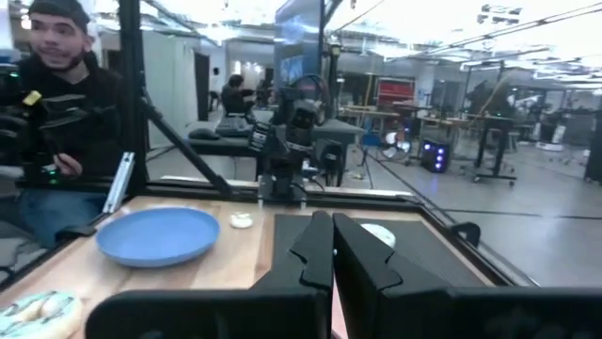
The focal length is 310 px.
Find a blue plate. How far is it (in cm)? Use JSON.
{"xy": [155, 238], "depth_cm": 54.6}
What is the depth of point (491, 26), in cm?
438.4
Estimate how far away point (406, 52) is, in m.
4.504
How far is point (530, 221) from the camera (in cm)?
312.5
